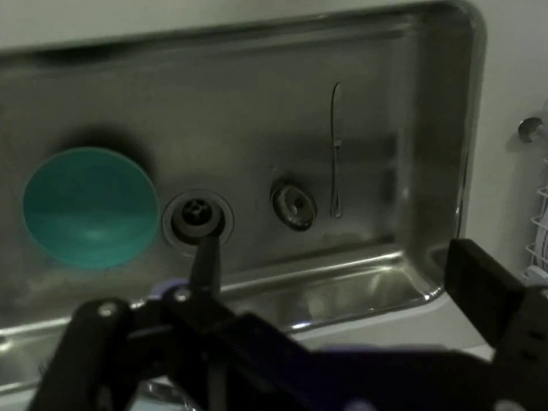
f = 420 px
depth at the point at [455, 27] (inches): 21.2
sensor-to-point at [173, 212] distance (inches): 25.4
the point at [15, 120] depth (inches): 21.2
depth at the point at [188, 153] (inches): 24.2
depth of the point at [543, 327] (inches): 3.9
